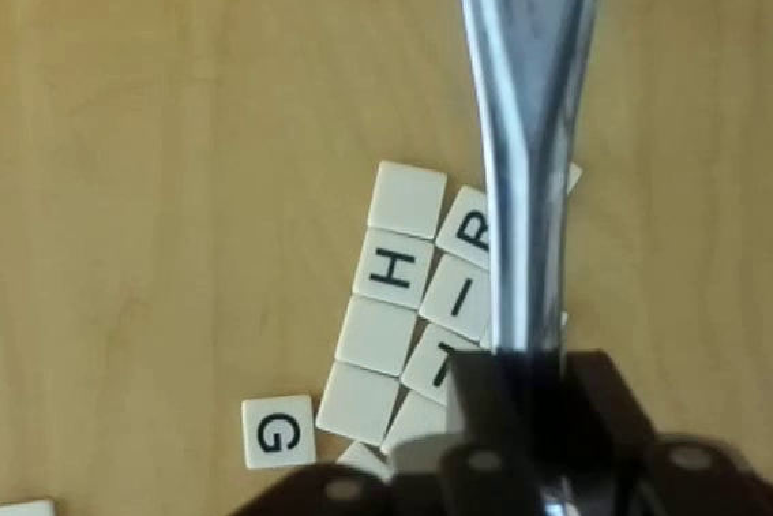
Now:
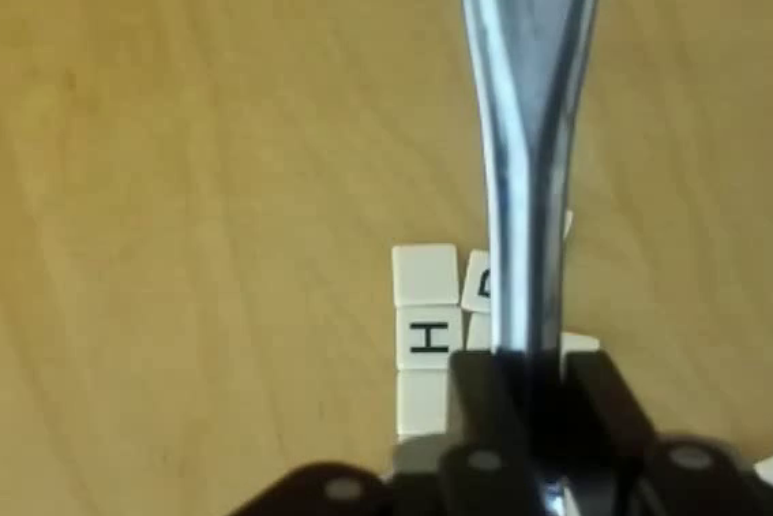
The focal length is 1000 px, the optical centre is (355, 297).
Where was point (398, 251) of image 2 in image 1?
[385, 167]
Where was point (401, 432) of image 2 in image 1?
[339, 361]
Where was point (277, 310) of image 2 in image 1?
[244, 198]
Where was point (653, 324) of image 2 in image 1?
[631, 309]
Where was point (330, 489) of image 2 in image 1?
on the gripper
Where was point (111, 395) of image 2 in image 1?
[55, 244]
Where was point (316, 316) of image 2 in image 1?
[284, 214]
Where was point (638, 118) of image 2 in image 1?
[686, 80]
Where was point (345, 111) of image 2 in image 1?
out of view
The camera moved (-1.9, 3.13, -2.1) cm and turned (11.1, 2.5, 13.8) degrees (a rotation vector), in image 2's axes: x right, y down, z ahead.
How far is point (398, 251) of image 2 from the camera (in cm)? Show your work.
In image 1: (385, 167)
Lens distortion: small
Corrected for the turn = (385, 167) rotated by (-11.1, -2.5, -13.8) degrees = (333, 362)
Disparity in y = 362 - 251 = 111 px
Pixels from centre = 362 - 297 = 65 px
Depth = (focal length * move down - pixels from centre * move ahead) / disparity = (1000 * 3.13 - 65 * (-2.1)) / 111 = (3130 - (-136.5)) / 111 = 3266.5 / 111 = 29.4 cm
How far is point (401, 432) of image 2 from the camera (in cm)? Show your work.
In image 1: (339, 361)
Lens distortion: small
Corrected for the turn = (339, 361) rotated by (-11.1, -2.5, -13.8) degrees = (334, 566)
Disparity in y = 566 - 432 = 134 px
Pixels from centre = 566 - 297 = 269 px
Depth = (focal length * move down - pixels from centre * move ahead) / disparity = (1000 * 3.13 - 269 * (-2.1)) / 134 = (3130 - (-564.9)) / 134 = 3694.9 / 134 = 27.6 cm
